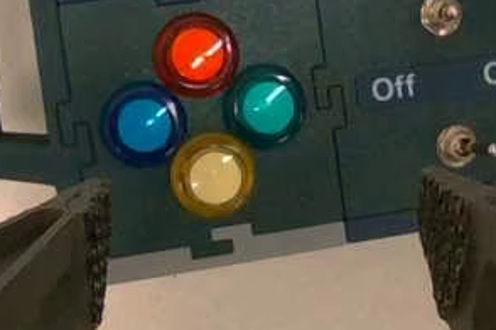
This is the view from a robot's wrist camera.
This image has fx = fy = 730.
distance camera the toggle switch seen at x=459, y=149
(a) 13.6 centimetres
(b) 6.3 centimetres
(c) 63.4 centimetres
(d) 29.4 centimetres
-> d
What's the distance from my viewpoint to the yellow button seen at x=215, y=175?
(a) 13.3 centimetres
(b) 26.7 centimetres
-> b
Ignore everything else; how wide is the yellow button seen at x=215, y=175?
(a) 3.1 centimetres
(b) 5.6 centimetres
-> a
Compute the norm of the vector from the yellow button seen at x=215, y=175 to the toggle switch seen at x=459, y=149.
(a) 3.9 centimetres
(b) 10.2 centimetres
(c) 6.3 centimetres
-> b
